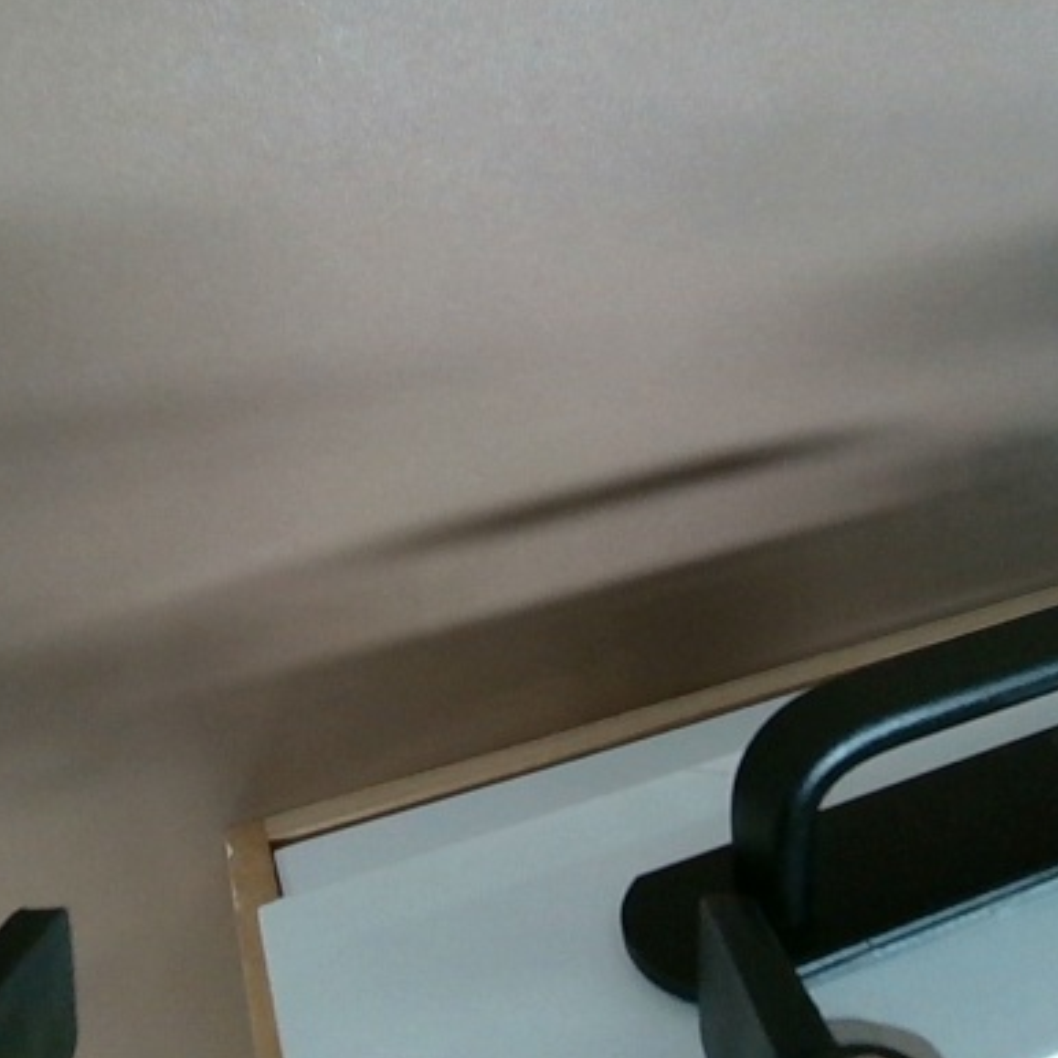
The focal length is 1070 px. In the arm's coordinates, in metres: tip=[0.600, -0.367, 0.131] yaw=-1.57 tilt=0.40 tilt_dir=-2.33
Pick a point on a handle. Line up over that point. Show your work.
Handle: pixel (941, 705)
Spot straight below the gripper: (268, 583)
Gap right in the image ≈ 0.097 m
Gap up in the image ≈ 0.020 m (measured in the arm's xy plane; from this camera angle, the point appears below the landing spot)
Image right, in the arm's axes = (cos(yaw), sin(yaw)) = (cos(-1.57), sin(-1.57)) = (0.001, -1.000)
Image up, in the arm's axes = (-sin(yaw), cos(yaw)) = (1.000, 0.001)
Move = gap right · image right + gap up · image up = 0.097 · (0.001, -1.000) + 0.020 · (1.000, 0.001) = (0.020, -0.097) m
Goal = tip + move = (0.600, -0.367) + (0.020, -0.097) = (0.620, -0.464) m
Distance to move = √(0.020² + (-0.097)²) = 0.099 m
Lined up before moving (within 0.02 m)? 0.099 ≥ 0.02, so no
